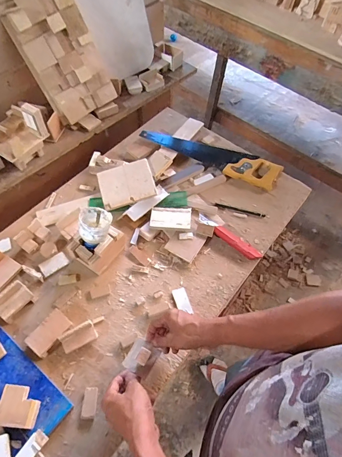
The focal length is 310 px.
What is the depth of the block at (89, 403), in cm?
57.7
